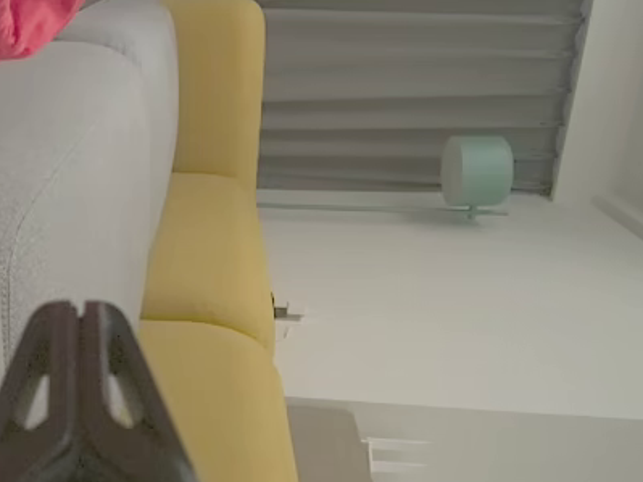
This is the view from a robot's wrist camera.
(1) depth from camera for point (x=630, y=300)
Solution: Roughly 2.99m.
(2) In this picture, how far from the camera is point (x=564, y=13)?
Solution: Roughly 3.85m from the viewpoint.
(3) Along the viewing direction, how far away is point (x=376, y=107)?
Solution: Estimated at 3.87m.
